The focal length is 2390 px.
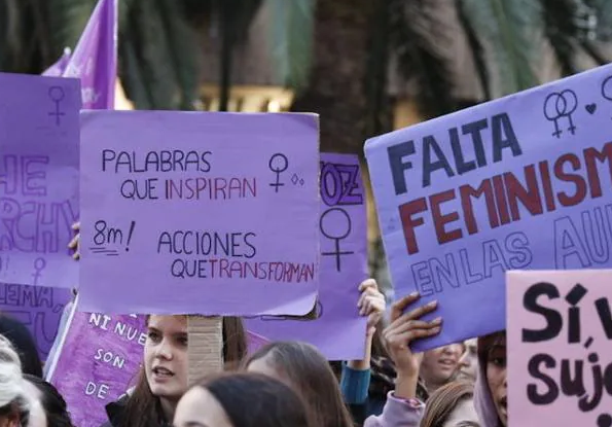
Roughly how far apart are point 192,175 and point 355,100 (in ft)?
43.6

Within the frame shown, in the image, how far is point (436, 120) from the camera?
5.94 m

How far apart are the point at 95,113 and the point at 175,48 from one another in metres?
12.0

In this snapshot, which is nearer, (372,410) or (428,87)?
(372,410)

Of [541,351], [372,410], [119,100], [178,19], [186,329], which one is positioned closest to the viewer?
[541,351]

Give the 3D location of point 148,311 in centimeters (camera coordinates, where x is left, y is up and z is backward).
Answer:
(44, -27, -662)

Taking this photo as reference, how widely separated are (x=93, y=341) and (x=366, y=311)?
78.0 inches

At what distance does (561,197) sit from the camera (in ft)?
19.3

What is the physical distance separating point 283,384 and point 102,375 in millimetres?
3308

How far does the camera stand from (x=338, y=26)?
1992 cm

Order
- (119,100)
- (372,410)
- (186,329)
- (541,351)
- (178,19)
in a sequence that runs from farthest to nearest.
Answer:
(178,19)
(119,100)
(372,410)
(186,329)
(541,351)

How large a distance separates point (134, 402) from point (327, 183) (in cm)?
164

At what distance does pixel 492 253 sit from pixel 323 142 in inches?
559

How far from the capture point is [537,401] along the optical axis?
16.0 feet

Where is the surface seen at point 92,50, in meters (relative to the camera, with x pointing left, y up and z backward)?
(0.96, 0.73, -10.69)

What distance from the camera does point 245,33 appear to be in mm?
22858

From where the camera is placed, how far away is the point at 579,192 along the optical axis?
19.3 feet

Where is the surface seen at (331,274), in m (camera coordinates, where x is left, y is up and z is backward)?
(-0.08, -0.20, -7.84)

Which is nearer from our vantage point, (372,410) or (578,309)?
(578,309)

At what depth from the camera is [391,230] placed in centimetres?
593

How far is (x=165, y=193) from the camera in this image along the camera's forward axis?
6.78 meters

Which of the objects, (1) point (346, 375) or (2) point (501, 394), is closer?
(2) point (501, 394)

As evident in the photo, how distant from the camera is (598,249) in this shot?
5842mm
